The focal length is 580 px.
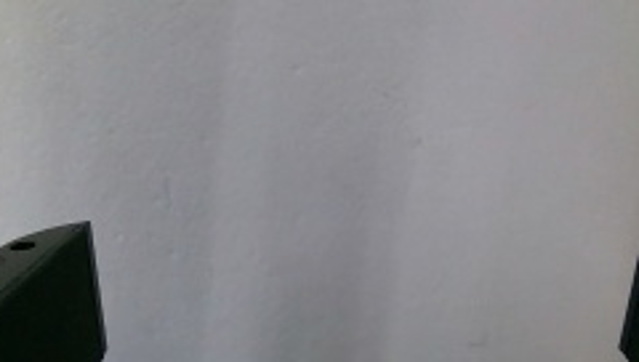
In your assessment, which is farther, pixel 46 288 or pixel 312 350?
pixel 312 350

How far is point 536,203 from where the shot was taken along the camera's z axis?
0.218 metres

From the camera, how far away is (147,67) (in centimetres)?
21.1

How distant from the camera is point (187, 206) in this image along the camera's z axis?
215 millimetres

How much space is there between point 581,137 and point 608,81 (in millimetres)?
22

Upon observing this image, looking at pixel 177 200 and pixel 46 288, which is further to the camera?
pixel 177 200

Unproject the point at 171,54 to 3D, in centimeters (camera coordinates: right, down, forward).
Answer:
(-5.3, -4.5, 21.0)

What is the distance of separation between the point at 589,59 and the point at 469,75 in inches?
1.72

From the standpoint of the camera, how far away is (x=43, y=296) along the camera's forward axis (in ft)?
0.266

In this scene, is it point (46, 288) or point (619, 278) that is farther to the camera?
point (619, 278)

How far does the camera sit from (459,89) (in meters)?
0.214

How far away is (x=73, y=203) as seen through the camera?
214 mm

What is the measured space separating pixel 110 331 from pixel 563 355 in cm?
17.8

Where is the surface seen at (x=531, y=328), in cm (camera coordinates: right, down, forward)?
(8.3, 5.8, 22.3)

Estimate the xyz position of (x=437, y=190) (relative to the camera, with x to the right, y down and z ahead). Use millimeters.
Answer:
(44, 4, 217)

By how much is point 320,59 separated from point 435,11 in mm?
44

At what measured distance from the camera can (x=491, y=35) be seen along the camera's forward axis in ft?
0.698

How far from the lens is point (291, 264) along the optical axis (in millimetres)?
218

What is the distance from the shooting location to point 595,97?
215 millimetres

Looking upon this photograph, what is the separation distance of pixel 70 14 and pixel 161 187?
68mm

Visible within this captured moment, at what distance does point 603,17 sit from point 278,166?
128 mm
